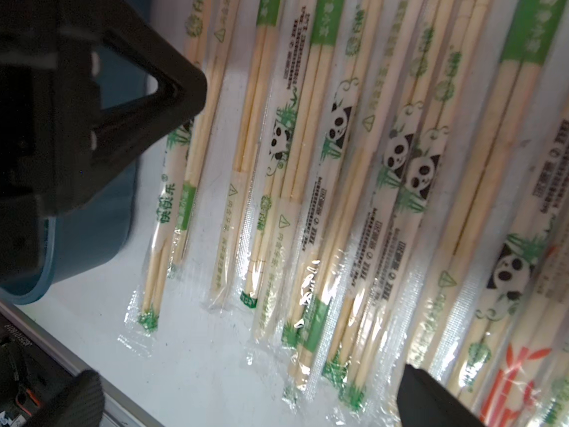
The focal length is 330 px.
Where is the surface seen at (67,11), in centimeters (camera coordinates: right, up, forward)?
(-4.9, 4.3, 7.0)

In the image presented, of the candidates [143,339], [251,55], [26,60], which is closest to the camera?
[26,60]

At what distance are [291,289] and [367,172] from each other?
0.071 m

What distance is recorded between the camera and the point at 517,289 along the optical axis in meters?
0.140

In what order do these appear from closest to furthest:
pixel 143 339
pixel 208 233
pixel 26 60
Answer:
pixel 26 60 → pixel 208 233 → pixel 143 339

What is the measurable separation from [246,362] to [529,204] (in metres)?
0.161

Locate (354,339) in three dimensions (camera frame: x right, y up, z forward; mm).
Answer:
(34, -57, 171)

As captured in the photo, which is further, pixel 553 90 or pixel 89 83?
pixel 553 90

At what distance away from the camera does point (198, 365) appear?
22.2cm

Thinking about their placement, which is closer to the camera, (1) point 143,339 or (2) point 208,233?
(2) point 208,233

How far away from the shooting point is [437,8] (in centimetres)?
14.1

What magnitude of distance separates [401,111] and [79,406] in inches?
5.86

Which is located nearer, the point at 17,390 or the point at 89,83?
the point at 89,83

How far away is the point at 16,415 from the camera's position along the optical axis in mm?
318

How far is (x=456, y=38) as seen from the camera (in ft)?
0.457

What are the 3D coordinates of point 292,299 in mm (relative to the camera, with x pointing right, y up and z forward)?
(4, -43, 184)

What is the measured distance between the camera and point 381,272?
162mm

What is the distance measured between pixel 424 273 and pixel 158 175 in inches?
6.68

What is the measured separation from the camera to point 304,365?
184 mm

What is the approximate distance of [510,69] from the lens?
0.437 feet

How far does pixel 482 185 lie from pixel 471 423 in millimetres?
91

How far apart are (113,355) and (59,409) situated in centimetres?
22.0

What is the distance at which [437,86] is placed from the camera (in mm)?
143
